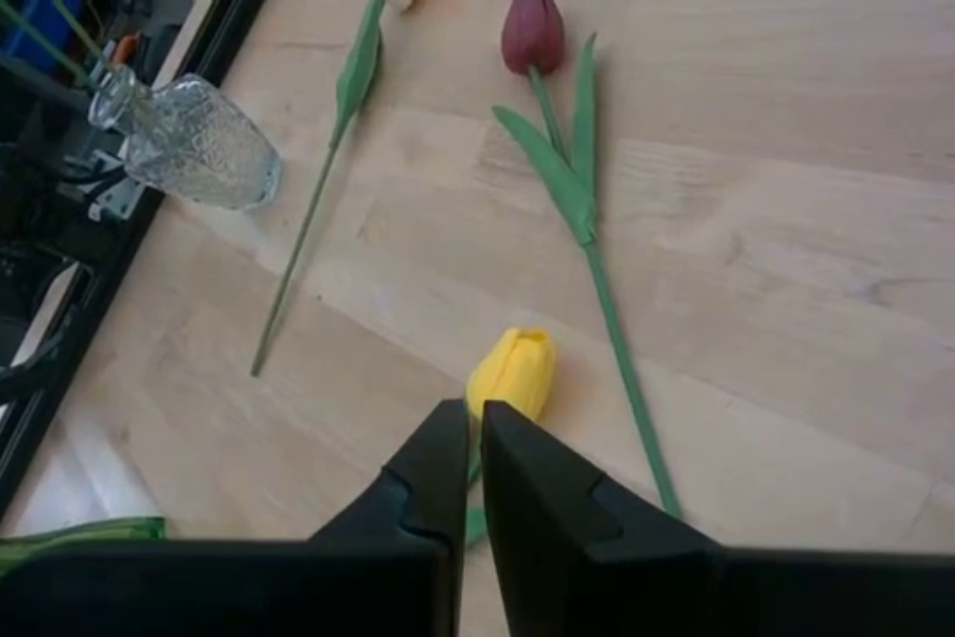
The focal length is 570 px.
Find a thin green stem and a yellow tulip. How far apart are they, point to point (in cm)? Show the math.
Thin green stem: at (536, 76), depth ≈ 30.4 cm
Yellow tulip: at (513, 374), depth ≈ 23.2 cm
Difference across the image ≈ 15.4 cm
Depth difference = 30.4 − 23.2 = 7.2 cm
Straight-line distance = √(difference across the image² + depth difference²) = √(15.4² + 7.2²) = 17.0 cm
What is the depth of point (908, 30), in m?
0.21
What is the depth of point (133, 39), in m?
1.65
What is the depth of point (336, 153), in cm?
41.7
